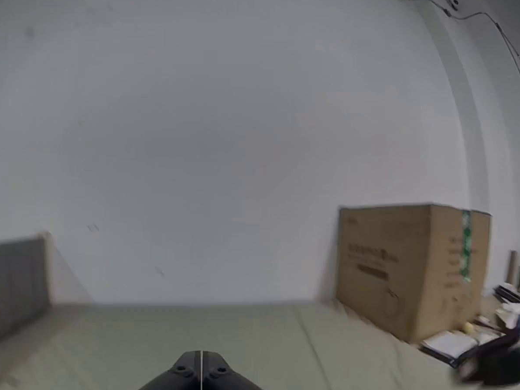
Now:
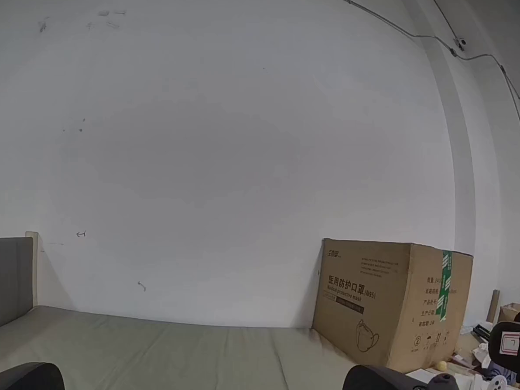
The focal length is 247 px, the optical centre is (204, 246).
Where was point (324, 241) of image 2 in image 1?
[341, 209]
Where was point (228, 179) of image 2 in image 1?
[236, 155]
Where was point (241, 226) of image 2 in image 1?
[254, 201]
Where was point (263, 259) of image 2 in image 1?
[280, 233]
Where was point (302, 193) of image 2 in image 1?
[313, 162]
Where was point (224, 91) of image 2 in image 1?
[221, 66]
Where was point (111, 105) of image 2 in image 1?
[108, 93]
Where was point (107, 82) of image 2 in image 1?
[100, 71]
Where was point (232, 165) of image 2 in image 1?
[239, 140]
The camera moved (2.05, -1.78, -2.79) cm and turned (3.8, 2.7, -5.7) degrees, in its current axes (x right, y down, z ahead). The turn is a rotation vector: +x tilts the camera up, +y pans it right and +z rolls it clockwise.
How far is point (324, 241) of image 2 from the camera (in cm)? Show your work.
Same point in image 1: (341, 209)
Lens distortion: too large to triangulate
Depth ≈ 123.7 cm
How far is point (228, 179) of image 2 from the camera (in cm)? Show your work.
Same point in image 1: (236, 155)
Lens distortion: small
With the camera's turn undone = (236, 155) rotated by (-3.8, -2.7, 5.7) degrees = (232, 177)
Shift in x = 232 - 228 = 4 px, too small to triangulate
Depth ≈ 119.0 cm
